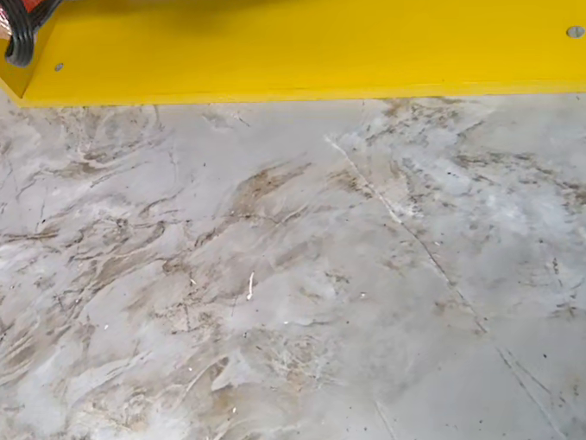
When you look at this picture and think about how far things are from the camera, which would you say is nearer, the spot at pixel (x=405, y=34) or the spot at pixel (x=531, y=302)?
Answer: The spot at pixel (x=531, y=302).
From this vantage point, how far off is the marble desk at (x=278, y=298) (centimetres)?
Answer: 37.9 cm.
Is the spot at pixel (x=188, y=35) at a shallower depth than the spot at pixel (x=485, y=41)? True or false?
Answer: False.
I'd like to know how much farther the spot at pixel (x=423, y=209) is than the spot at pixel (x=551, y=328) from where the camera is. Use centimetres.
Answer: 5.1 cm.
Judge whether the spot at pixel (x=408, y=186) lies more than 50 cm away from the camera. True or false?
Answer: False.
